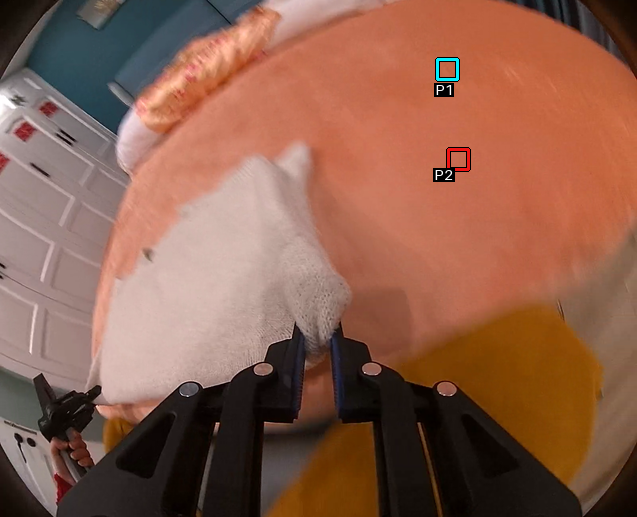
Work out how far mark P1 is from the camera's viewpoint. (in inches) 9.0 in
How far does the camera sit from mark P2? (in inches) 7.0 in
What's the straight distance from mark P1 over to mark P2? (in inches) 7.6 in
